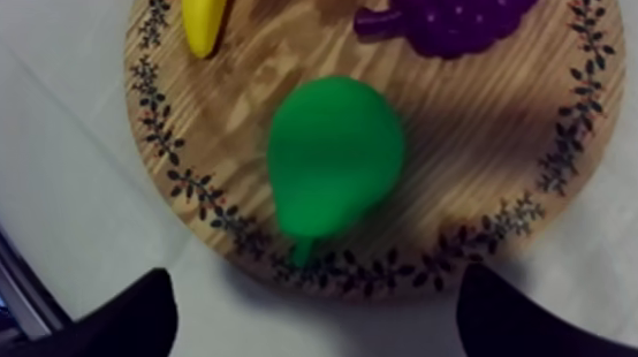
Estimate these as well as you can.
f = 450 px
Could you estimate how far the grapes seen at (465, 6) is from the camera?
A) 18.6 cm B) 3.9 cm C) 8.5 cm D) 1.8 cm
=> A) 18.6 cm
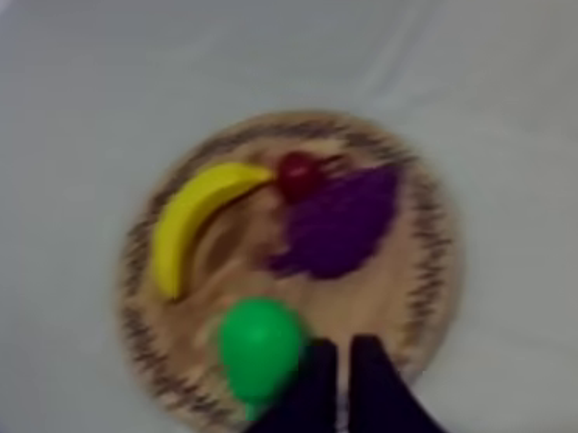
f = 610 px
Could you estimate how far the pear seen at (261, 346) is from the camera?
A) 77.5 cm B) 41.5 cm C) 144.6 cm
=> B) 41.5 cm
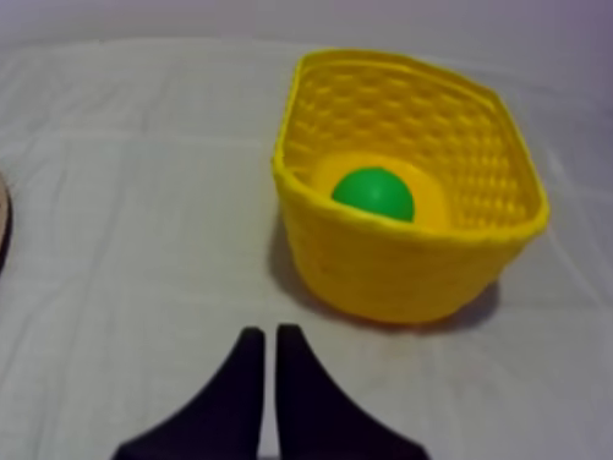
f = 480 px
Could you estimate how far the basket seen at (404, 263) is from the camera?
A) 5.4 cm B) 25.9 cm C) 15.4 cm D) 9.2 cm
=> B) 25.9 cm
